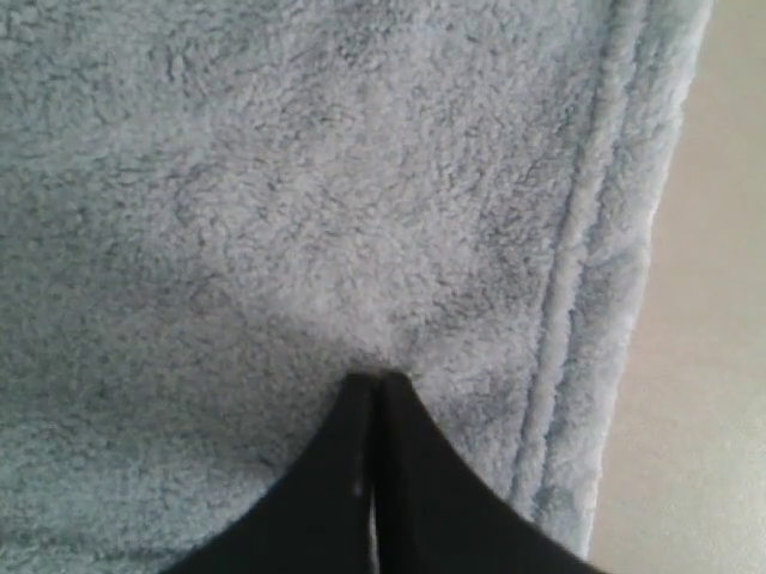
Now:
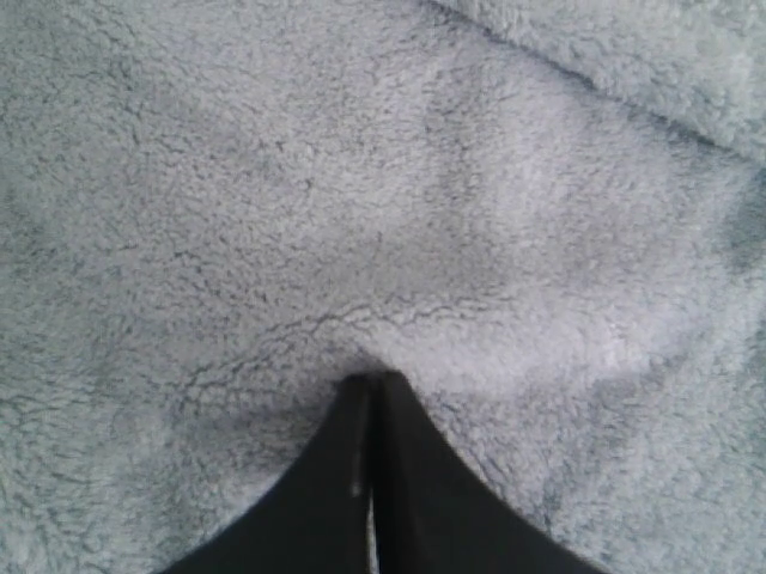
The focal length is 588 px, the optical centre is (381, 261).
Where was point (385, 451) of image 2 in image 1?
on the gripper
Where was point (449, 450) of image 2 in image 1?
on the gripper
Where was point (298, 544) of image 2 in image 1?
on the gripper
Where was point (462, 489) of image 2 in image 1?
on the gripper
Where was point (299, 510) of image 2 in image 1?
on the gripper
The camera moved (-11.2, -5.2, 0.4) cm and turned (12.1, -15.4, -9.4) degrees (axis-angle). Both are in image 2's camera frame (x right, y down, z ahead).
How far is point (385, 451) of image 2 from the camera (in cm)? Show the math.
Same point in image 1: it moves with the camera, so can't triangulate
Depth ≈ 9.6 cm
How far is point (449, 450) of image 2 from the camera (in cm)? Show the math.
Same point in image 1: it moves with the camera, so can't triangulate
Depth ≈ 8.8 cm
